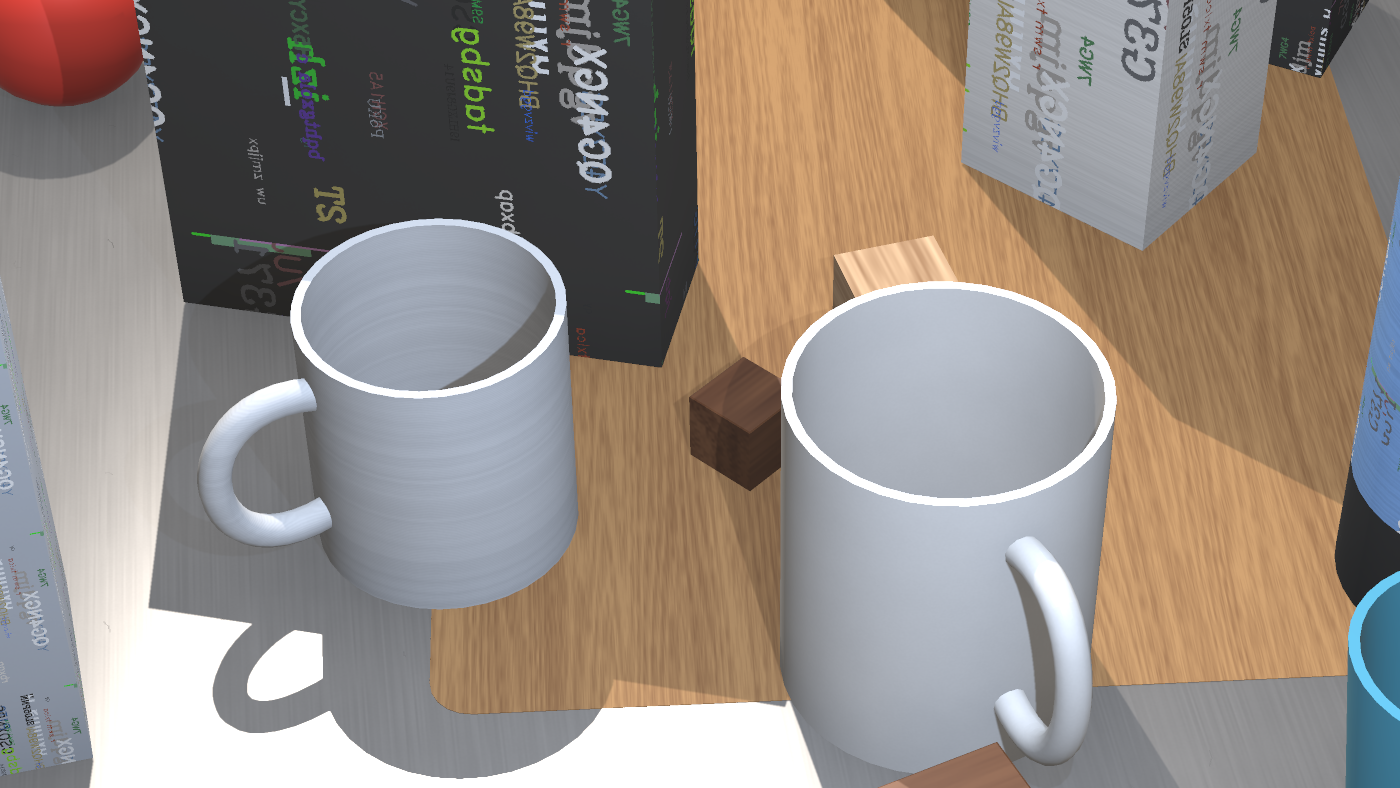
please estimate depth for the cube at column 738, row 423
Measure in mm. Number only.
=> 945
please estimate depth for the spot at pixel column 260, row 26
Measure in mm. Number only.
=> 943
please estimate depth for the spot at pixel column 364, row 573
Measure in mm. Number only.
=> 924
please estimate depth for the spot at pixel column 1012, row 565
Measure in mm. Number only.
=> 814
